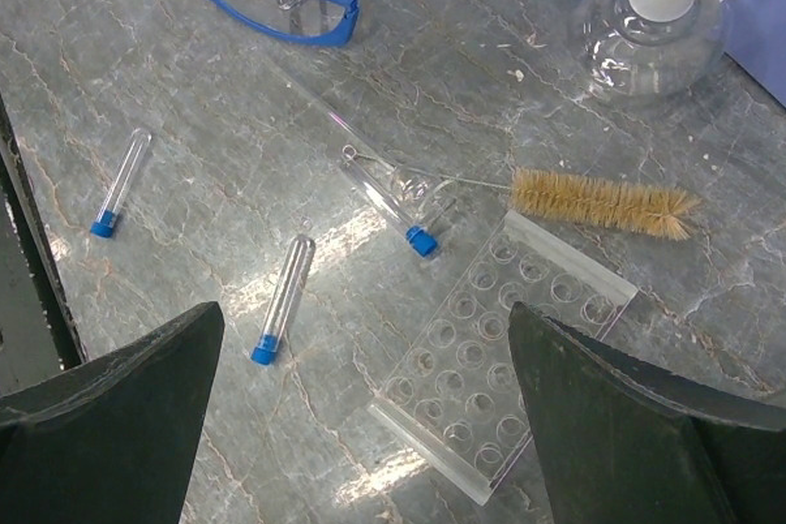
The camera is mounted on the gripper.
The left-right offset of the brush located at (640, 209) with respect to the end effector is 0.15 m right.
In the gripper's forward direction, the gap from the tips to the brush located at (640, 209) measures 0.11 m.
